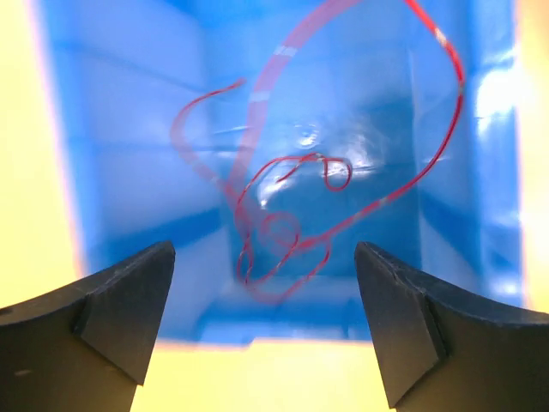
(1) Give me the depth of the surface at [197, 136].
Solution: 210 mm
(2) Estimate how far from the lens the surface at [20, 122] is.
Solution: 278 mm
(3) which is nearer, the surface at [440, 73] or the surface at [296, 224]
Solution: The surface at [440, 73]
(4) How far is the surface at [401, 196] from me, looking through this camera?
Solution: 200 mm
